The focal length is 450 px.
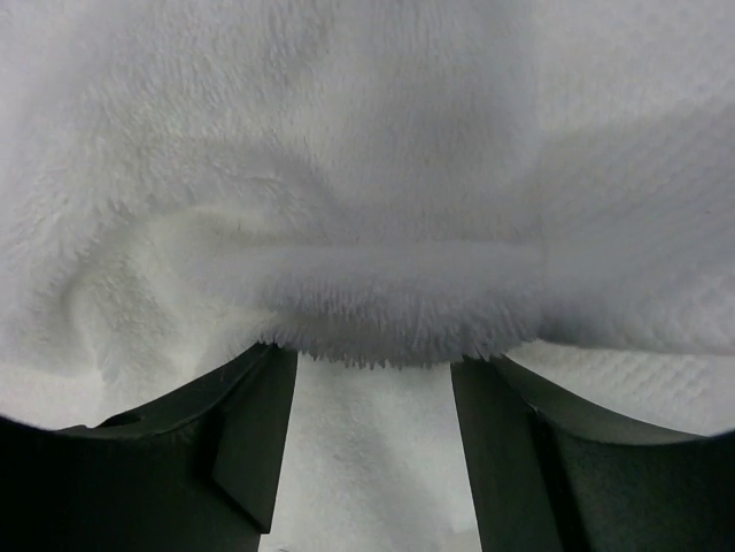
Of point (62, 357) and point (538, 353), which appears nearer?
point (538, 353)

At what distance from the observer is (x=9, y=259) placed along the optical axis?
0.438 ft

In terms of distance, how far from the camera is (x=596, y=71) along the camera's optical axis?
0.111 m

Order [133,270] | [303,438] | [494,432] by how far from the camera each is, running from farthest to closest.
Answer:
[303,438] → [133,270] → [494,432]

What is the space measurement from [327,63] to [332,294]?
58 mm

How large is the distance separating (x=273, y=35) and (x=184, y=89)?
1.06 inches

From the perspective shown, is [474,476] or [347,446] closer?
[474,476]

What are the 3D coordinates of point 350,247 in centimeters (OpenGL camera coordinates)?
(-0.7, 1.0, -12.5)

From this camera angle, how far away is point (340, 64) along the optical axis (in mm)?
112

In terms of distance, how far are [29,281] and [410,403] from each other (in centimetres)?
12.6

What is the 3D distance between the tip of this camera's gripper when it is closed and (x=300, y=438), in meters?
0.053

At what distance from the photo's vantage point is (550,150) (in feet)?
0.387

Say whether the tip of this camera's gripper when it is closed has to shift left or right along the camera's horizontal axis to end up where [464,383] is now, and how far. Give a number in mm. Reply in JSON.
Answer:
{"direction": "right", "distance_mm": 26}

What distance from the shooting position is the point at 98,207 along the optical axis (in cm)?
12.5

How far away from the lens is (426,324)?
4.61 inches

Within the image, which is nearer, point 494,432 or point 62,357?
point 494,432

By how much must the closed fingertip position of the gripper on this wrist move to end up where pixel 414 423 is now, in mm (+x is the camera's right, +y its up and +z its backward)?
(15, -33, -13)

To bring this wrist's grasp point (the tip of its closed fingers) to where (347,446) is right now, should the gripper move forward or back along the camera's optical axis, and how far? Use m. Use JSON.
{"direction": "forward", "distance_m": 0.022}

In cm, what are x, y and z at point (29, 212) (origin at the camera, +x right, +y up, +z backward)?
(-10.0, 2.0, -12.8)

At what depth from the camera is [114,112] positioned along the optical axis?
0.117 meters

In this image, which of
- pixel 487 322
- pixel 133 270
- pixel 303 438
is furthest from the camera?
pixel 303 438

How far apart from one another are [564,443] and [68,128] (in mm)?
138

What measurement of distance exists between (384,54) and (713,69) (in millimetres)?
79

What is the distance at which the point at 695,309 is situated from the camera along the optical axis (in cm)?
11.3

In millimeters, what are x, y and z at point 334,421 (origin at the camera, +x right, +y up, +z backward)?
(-16, -51, -167)

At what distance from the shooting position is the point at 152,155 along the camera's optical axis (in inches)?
4.77
